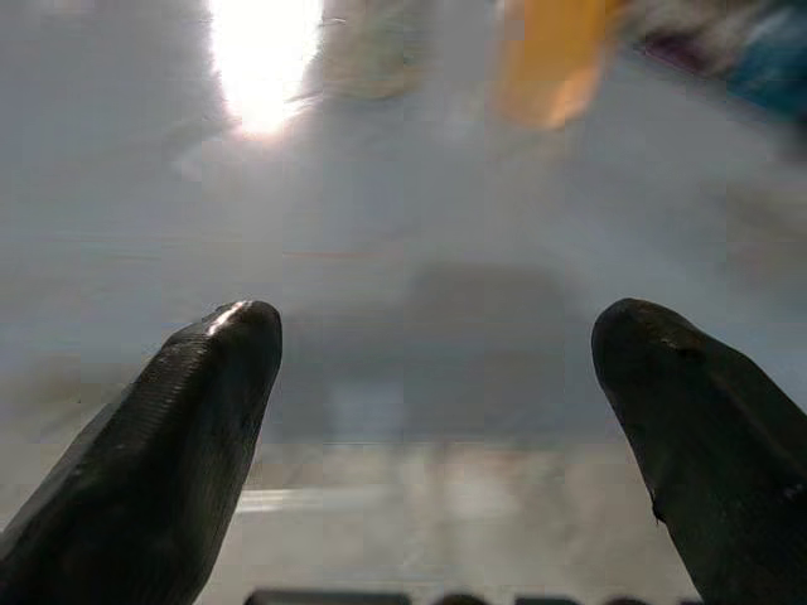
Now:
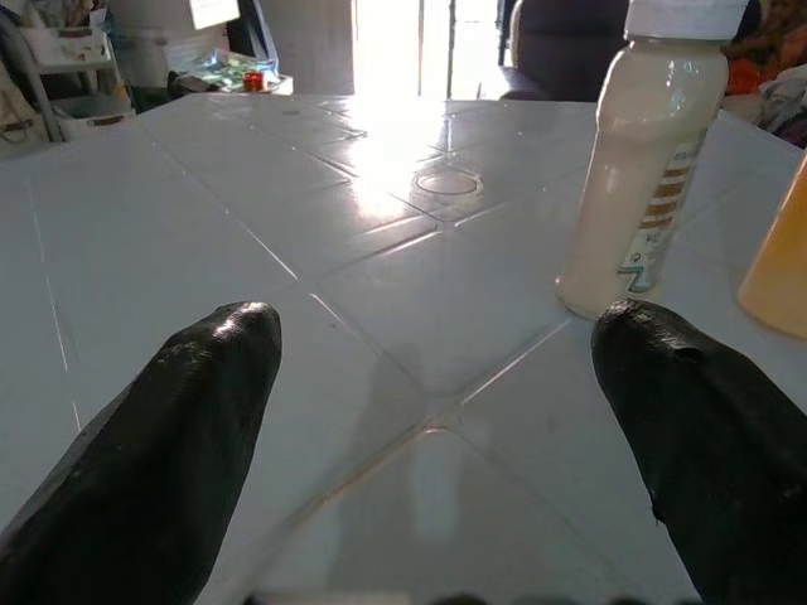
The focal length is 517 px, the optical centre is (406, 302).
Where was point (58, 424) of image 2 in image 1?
[166, 158]
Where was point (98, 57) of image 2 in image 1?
out of view
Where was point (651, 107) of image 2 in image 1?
out of view
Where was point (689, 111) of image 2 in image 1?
out of view
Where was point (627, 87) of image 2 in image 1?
out of view
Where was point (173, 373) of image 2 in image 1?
on the gripper
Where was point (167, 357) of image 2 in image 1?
on the gripper
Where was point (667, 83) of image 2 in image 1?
out of view
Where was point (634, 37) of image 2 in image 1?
out of view
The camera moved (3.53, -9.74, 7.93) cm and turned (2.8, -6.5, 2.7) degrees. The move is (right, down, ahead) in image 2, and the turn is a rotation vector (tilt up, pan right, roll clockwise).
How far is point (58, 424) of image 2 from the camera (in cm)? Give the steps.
In image 1: (166, 158)
Lens distortion: small
Without the rotation = (166, 158) rotated by (-2.8, 6.5, -2.7) degrees = (231, 200)
Parallax in y = 200 − 424 = -224 px
Pixels from centre = 200 − 302 = -102 px
Depth = (focal length × move down − pixels from centre × move ahead) ÷ parallax = (517 × (-9.74) − (-102) × 7.93) ÷ (-224) = (-5035.58 − (-808.86)) ÷ (-224) = -4226.72 ÷ (-224) = 18.9 cm
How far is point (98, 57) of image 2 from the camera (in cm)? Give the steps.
In image 1: out of view, so can't triangulate
Depth ≈ 140.8 cm
